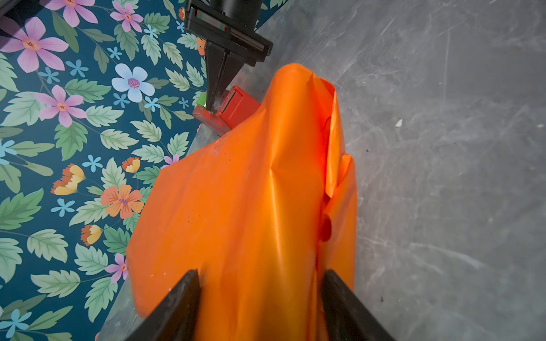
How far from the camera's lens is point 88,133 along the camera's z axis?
42.1 cm

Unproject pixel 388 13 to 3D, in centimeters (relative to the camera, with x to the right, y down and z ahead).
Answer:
(14.0, -16.6, 21.1)

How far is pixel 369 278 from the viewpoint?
11.4cm

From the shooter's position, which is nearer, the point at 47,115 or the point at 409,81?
the point at 409,81

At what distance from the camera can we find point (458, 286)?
89 millimetres

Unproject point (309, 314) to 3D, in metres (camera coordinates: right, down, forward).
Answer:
(0.017, 0.047, 0.067)

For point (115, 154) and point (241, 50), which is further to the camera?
point (115, 154)

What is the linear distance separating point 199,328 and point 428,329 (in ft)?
0.347

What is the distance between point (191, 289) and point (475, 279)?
128mm

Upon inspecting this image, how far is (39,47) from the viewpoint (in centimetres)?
38.3

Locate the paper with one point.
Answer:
[251, 192]

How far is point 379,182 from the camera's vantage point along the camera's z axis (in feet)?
0.445

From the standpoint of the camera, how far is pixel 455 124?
120 mm

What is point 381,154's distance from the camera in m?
0.145

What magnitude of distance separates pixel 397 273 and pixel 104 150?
1.822ft

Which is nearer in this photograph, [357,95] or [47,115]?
[357,95]

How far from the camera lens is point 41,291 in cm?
35.9

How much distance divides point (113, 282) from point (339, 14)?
647mm
